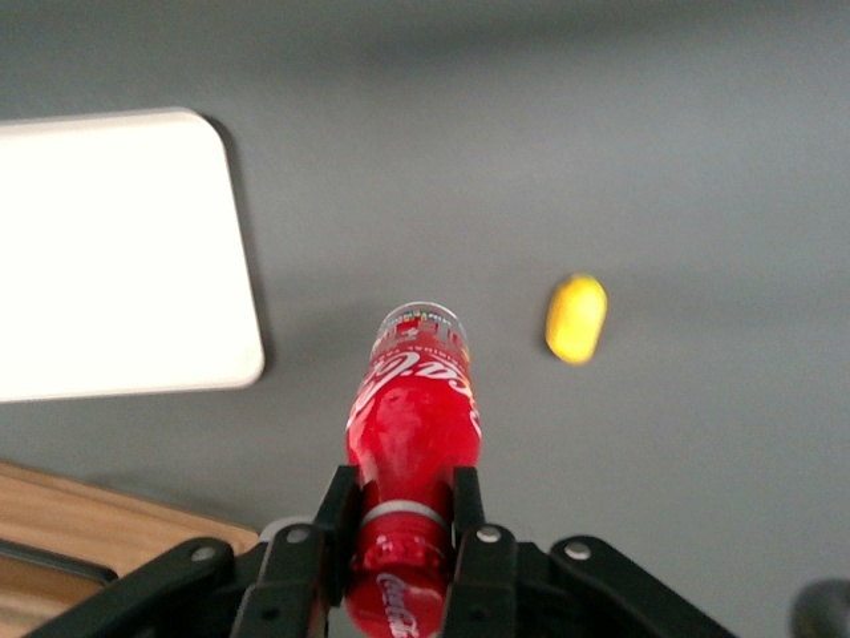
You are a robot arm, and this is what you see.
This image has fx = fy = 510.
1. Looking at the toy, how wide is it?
Maybe 5.4 cm.
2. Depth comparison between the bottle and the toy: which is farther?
Looks like the toy.
